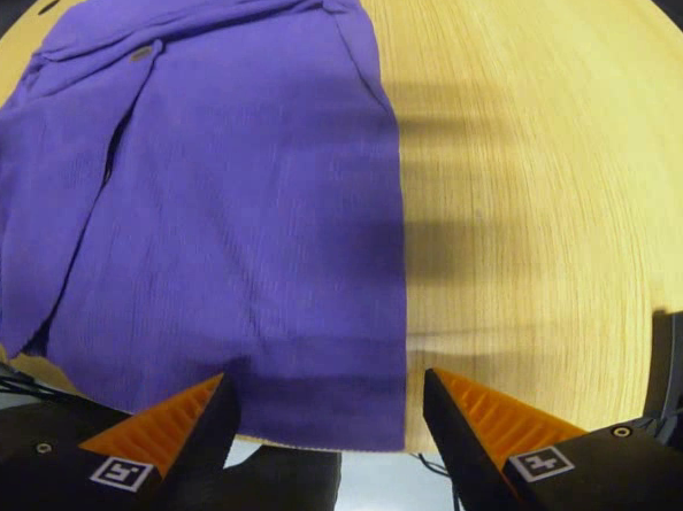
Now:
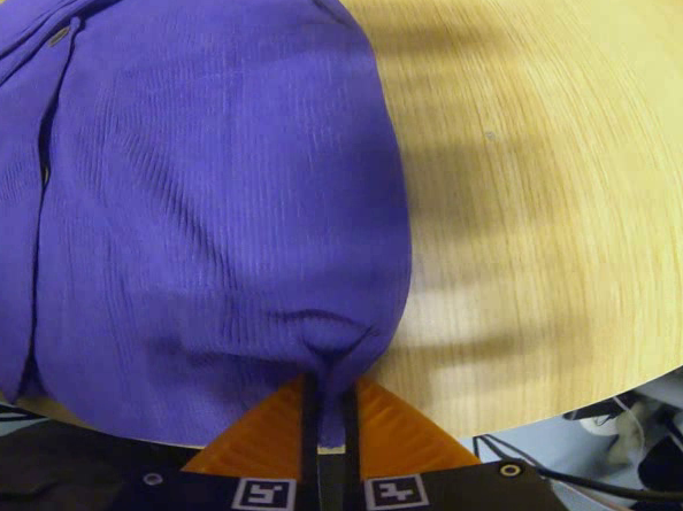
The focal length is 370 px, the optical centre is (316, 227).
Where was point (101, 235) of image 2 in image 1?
[146, 244]
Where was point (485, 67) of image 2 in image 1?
[487, 155]
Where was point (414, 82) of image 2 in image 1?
[427, 161]
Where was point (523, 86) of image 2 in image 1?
[516, 175]
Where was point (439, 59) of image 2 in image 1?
[451, 143]
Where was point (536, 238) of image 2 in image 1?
[500, 301]
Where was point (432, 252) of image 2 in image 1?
[412, 300]
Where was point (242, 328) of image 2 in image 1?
[248, 337]
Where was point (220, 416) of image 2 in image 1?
hidden
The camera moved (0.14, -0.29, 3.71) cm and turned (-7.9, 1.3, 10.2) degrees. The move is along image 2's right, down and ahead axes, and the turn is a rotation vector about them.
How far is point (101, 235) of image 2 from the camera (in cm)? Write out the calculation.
Match in image 1: (146, 244)
Lens distortion: too large to triangulate
Depth ≈ 14.7 cm
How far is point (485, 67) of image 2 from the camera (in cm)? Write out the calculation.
Match in image 1: (487, 155)
Lens distortion: too large to triangulate
Depth ≈ 14.1 cm
